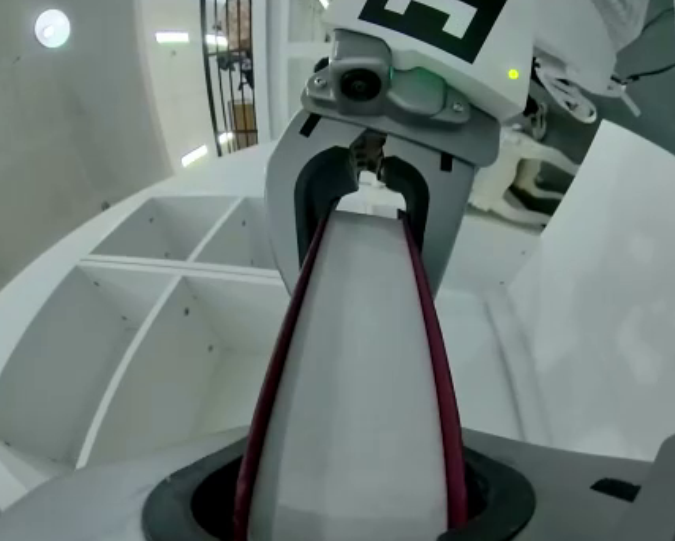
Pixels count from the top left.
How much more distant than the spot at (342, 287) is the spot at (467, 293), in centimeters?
From the viewpoint, the spot at (467, 293) is farther than the spot at (342, 287) by approximately 64.2cm.
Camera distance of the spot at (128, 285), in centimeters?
Relative to the camera, the spot at (128, 285) sits at a depth of 40.3cm.
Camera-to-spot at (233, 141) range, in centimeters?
The z-distance from the camera to the spot at (233, 141) is 373.3cm.
